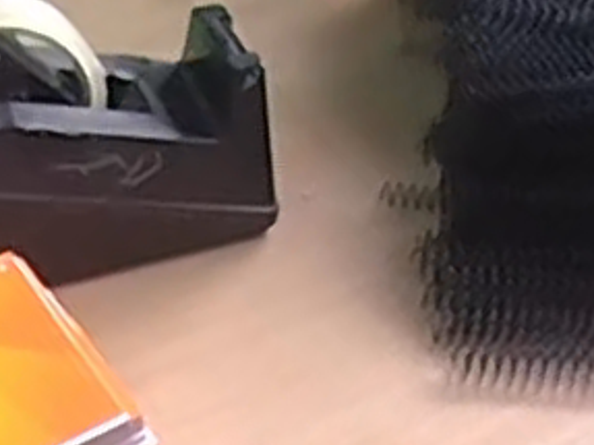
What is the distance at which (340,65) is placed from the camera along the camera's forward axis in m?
0.724

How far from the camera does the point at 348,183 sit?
2.102 feet

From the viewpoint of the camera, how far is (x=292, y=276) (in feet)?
1.928

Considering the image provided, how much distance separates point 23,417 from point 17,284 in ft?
0.176

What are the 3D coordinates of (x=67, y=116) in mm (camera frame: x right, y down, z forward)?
(-97, -45, 540)

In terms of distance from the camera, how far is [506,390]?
0.543 meters

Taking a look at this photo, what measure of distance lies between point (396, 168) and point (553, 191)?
0.096 meters

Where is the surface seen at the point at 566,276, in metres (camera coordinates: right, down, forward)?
(0.118, 0.023, 0.565)

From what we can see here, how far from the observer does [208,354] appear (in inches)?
21.61

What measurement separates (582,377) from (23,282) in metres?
0.247

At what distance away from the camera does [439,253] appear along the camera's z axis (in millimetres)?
581

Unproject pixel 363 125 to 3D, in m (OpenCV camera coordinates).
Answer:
(0.035, -0.052, 0.680)

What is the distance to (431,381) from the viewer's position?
0.545 metres

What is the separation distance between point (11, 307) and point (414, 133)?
0.299m

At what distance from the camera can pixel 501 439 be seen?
1.707 feet

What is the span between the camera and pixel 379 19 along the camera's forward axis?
29.60 inches
